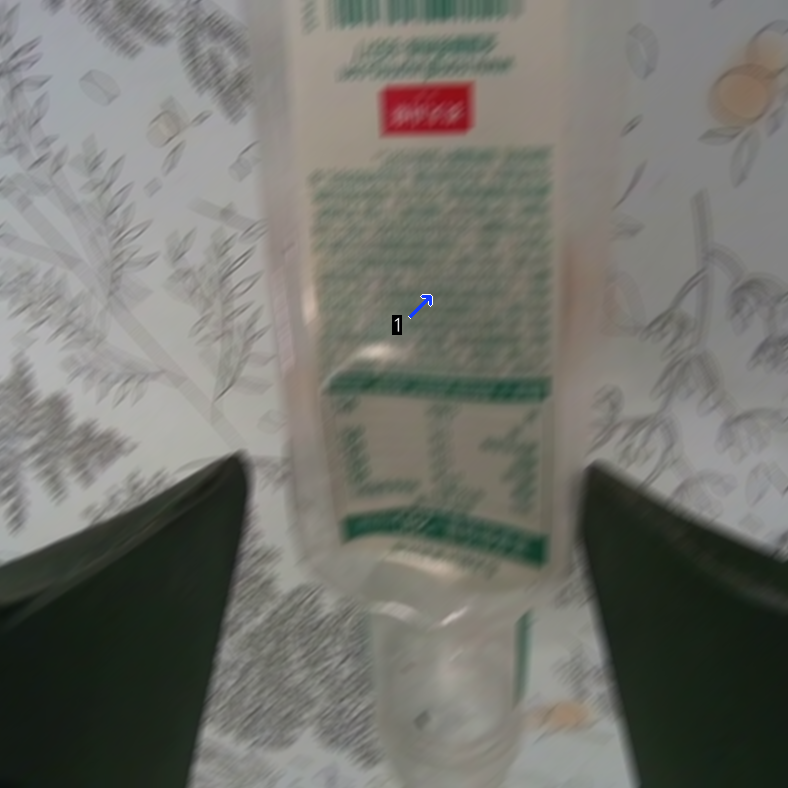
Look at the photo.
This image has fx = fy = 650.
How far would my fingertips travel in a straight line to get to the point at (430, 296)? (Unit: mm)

60 millimeters

